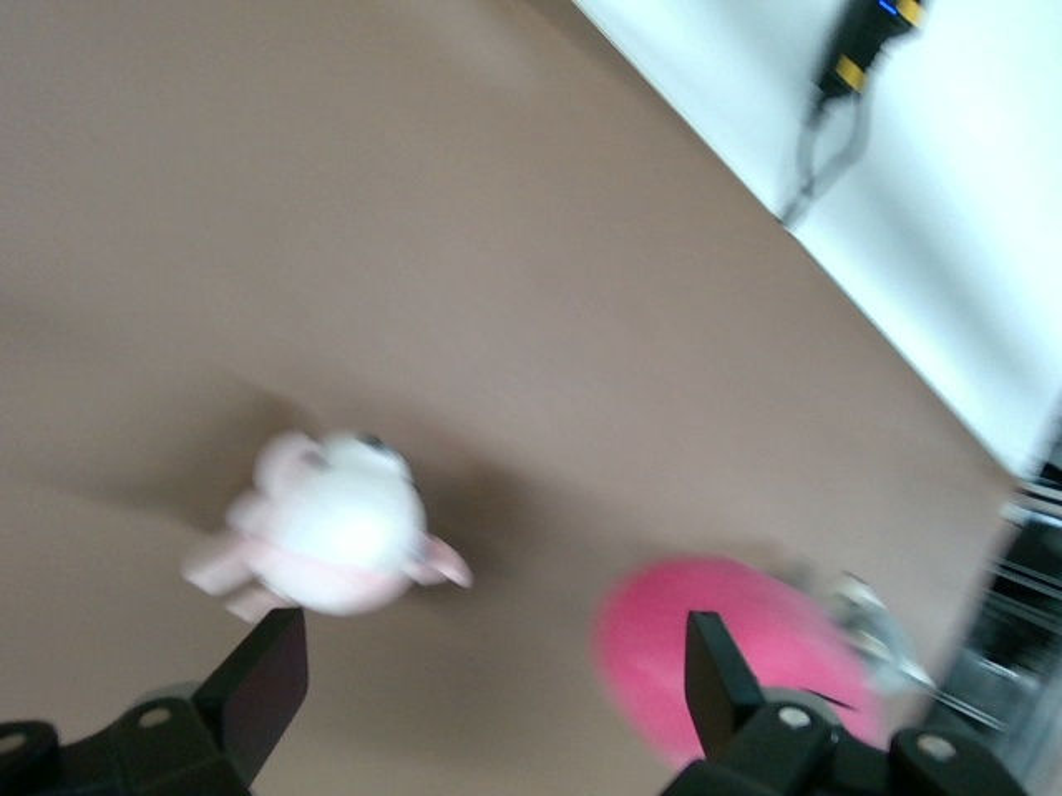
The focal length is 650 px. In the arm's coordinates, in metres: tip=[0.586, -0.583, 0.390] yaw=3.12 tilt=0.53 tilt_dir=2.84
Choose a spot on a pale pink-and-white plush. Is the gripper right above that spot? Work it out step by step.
Pale pink-and-white plush: pixel (334, 531)
Where the gripper would land: (273, 390)
Gap right in the image ~ 0.005 m
Gap up in the image ~ -0.057 m
Image right, in the arm's axes = (cos(yaw), sin(yaw)) = (cos(3.12), sin(3.12)) = (-1.000, 0.022)
Image up, in the arm's axes = (-sin(yaw), cos(yaw)) = (-0.022, -1.000)
Move = gap right * image right + gap up * image up = 0.005 * (-1.000, 0.022) + (-0.057) * (-0.022, -1.000) = (-0.004, 0.057) m
New position = tip + move = (0.586, -0.583) + (-0.004, 0.057) = (0.582, -0.526) m
Distance to move = sqrt((-0.004)**2 + 0.057**2) = 0.057 m
Lined up (within 0.02 m)? 0.057 >= 0.02, so no
